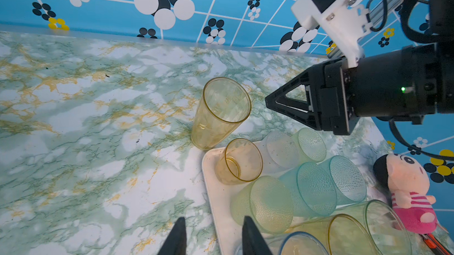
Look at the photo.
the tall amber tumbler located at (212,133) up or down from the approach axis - down
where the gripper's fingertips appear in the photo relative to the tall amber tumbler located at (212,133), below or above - below
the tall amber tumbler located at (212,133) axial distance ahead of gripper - 8.1 in
